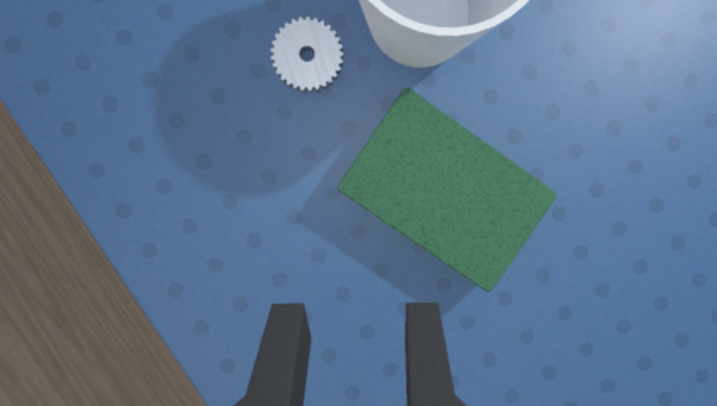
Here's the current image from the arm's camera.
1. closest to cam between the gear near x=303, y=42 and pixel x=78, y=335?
the gear near x=303, y=42
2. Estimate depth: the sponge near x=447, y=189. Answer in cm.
about 27.4cm
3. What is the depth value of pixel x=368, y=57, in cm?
about 30.1cm
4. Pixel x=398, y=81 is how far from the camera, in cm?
about 30.1cm
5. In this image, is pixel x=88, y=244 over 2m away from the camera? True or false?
false
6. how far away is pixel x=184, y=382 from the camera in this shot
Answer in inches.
about 33.1in
